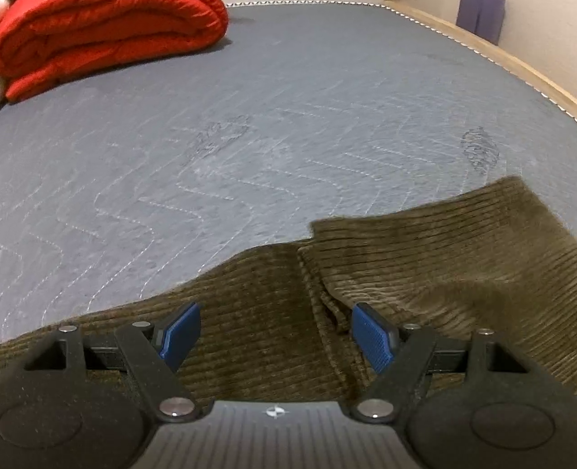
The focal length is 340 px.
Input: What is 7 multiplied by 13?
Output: 91
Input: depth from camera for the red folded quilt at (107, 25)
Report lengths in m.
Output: 0.590
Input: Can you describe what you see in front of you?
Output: A dark ribbed brownish cloth lies on a grey quilted mattress-like surface, with a bright red folded quilt at the back and two black grippers with blue pads at the bottom.
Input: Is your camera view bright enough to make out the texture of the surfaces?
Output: Yes, bright enough
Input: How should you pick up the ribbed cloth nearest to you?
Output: Pinch a raised fold gently and lift slowly so the fabric doesn't snag or stretch.
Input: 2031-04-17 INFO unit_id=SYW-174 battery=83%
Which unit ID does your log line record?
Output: The log line records unit ID SYW-174.
